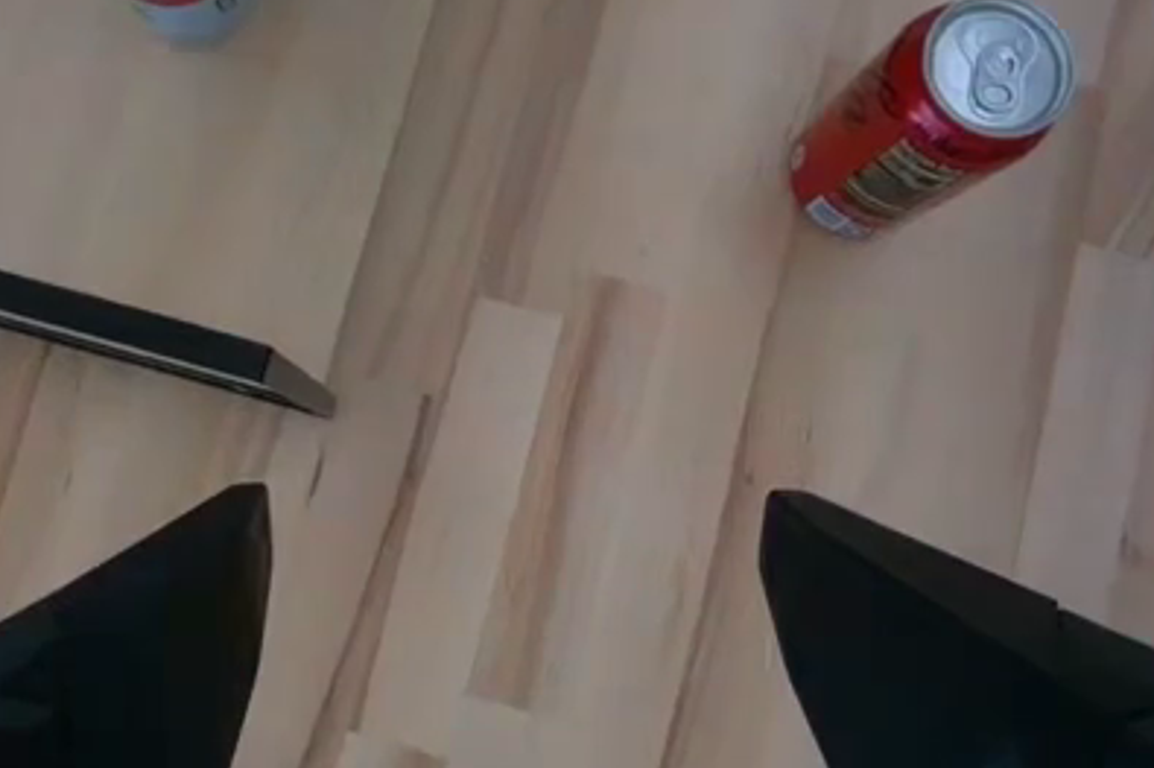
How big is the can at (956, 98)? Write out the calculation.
Real span ≈ 12.2 cm
Endpoints: (826, 229), (1043, 12)
Span in the image = √((1043 − 826)² + (229 − 12)²) = 307 px
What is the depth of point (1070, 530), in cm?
43.7
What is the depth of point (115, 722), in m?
0.061
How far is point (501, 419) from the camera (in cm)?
43.8
